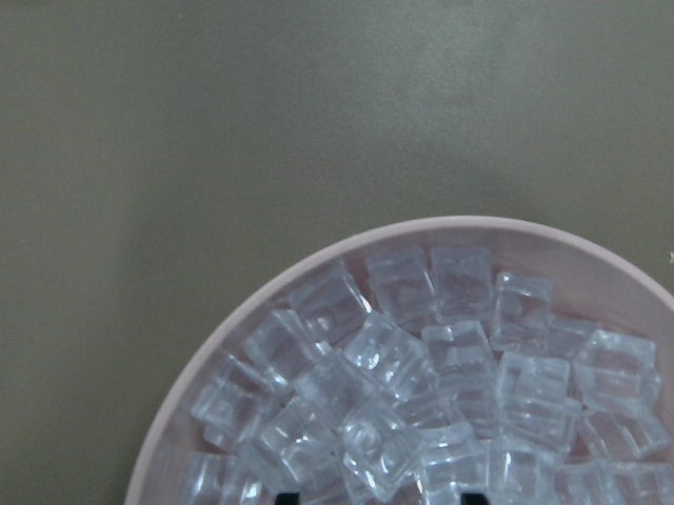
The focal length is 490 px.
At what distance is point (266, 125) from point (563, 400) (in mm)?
175

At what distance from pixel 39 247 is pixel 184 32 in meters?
0.122

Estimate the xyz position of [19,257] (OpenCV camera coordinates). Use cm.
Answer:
(-14.6, 0.3, 22.2)

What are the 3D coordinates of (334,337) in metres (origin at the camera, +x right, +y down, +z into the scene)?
(-0.001, 0.032, 0.178)

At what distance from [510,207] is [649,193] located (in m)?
0.079

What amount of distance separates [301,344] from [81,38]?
180 millimetres

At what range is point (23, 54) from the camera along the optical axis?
0.740ft

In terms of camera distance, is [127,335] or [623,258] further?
[623,258]

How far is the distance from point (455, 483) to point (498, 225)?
9.3 cm

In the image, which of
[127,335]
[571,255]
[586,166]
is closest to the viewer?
[571,255]

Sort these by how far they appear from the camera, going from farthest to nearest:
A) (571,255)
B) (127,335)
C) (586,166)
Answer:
(586,166) → (127,335) → (571,255)

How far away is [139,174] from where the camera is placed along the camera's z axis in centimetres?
23.0

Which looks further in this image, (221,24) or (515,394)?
(221,24)

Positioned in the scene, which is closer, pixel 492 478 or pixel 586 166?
pixel 492 478

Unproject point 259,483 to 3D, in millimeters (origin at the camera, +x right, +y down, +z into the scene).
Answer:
(-28, 82, 172)

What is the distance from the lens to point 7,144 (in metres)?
0.223

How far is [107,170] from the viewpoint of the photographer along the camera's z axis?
22.8 centimetres

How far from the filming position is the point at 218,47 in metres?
0.236

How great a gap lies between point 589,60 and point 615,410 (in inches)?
7.14

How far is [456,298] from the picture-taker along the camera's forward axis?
18.0 centimetres

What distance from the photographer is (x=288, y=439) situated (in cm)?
17.2

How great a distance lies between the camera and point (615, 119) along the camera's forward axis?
25.8 centimetres

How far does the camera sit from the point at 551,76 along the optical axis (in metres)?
0.255
